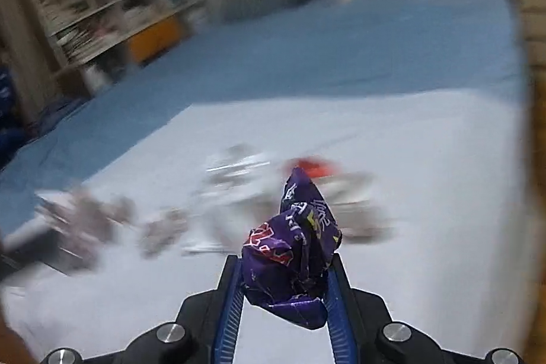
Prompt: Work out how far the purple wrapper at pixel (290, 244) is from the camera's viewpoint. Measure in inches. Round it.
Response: The distance between the lens and the purple wrapper at pixel (290, 244) is 5 inches.

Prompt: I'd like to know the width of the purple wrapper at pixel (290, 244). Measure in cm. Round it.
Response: The estimated width of the purple wrapper at pixel (290, 244) is 3 centimeters.

